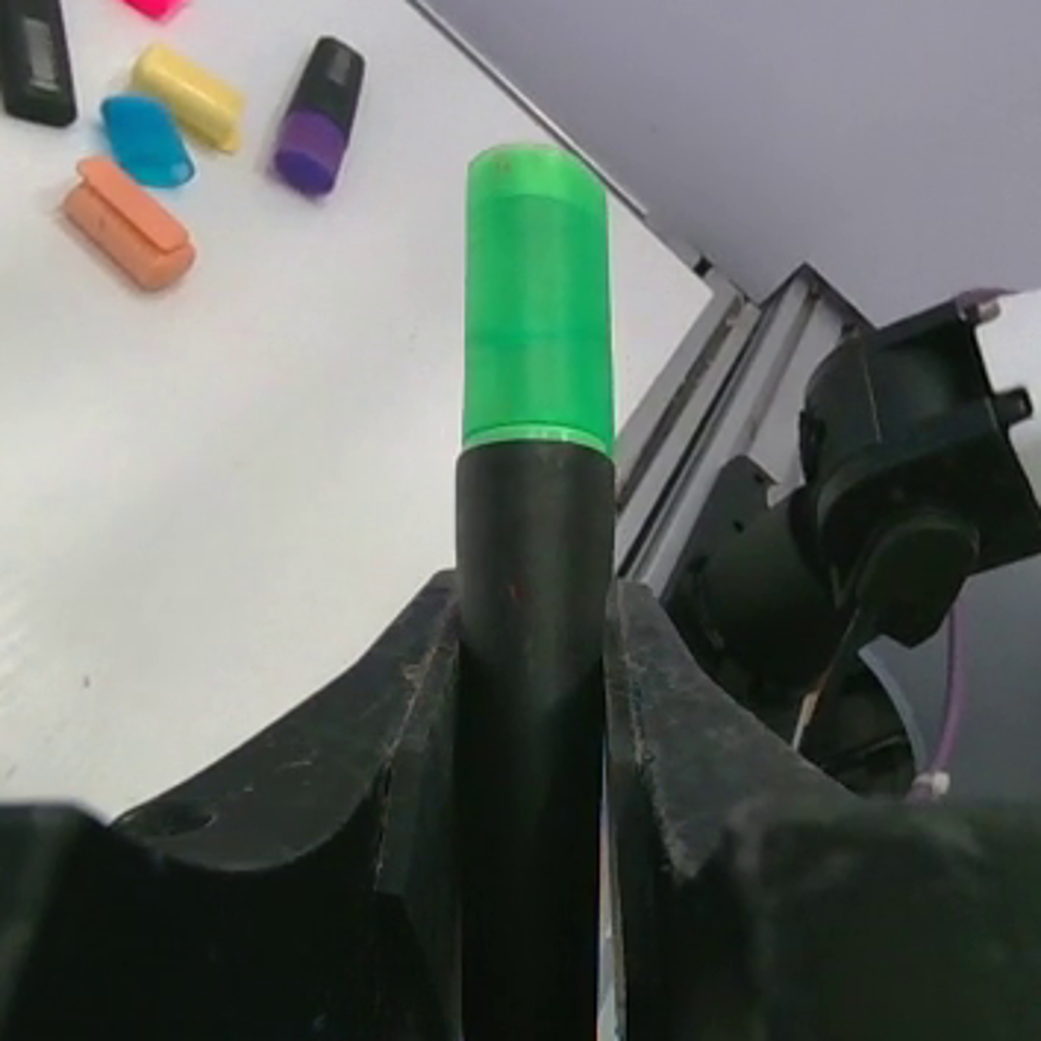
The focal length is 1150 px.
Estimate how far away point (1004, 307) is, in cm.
36.3
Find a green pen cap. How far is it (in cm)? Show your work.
Location: (539, 351)
Endpoints: (539, 145), (539, 439)
Size in the image = 439 - 145 = 294 px
Real size ~ 3.2 cm
Depth = focal length * real size / size in the image = 1150 * 3.2 / 294 = 12.5 cm
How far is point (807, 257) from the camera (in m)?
0.689
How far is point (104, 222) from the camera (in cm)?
36.8
